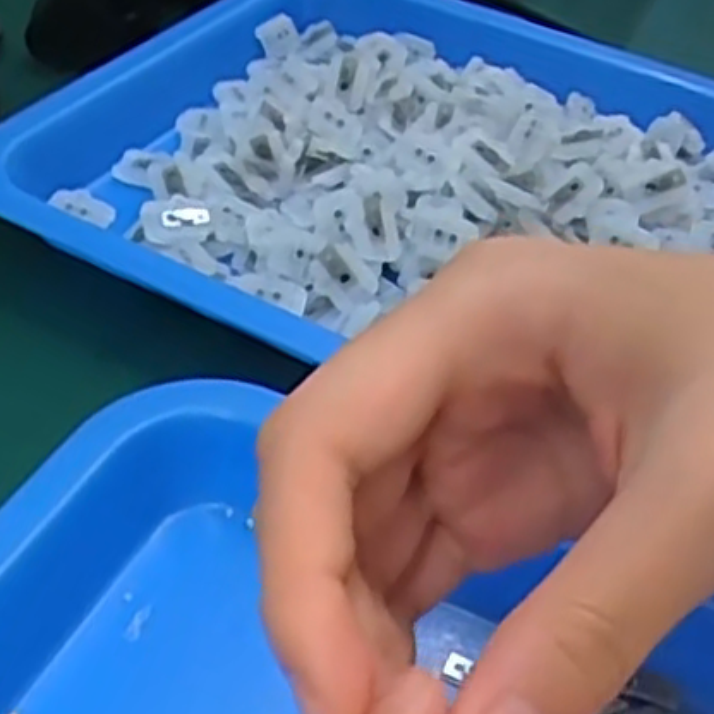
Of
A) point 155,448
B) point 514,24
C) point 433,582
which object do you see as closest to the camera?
point 433,582

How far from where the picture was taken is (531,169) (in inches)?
14.05

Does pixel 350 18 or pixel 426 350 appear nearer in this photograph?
pixel 426 350

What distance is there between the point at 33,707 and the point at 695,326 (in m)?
0.17

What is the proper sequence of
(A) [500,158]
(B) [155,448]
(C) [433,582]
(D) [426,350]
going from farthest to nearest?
(A) [500,158], (B) [155,448], (C) [433,582], (D) [426,350]

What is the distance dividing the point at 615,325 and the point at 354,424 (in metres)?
0.04

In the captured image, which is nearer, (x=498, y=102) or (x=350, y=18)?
(x=498, y=102)

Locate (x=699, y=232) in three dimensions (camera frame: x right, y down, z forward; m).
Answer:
(0.118, -0.043, 0.349)

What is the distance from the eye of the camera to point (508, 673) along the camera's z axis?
0.466 feet

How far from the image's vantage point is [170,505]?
27.0 centimetres

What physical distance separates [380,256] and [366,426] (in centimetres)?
18.3

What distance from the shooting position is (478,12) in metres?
0.44

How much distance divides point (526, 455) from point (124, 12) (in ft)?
1.11

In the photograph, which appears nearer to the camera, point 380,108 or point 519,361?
point 519,361

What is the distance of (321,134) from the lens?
0.37 meters

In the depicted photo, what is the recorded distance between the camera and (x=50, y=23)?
43.4 cm

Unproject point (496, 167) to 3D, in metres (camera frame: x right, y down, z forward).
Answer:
(0.048, -0.065, 0.350)

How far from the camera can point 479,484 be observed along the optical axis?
182mm

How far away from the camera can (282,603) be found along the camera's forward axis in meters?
0.14

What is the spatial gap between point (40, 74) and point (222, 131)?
0.11m

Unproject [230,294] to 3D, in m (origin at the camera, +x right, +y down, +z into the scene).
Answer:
(-0.035, -0.018, 0.296)

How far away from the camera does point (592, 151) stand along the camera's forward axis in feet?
1.18

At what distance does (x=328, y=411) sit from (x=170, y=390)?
126 millimetres
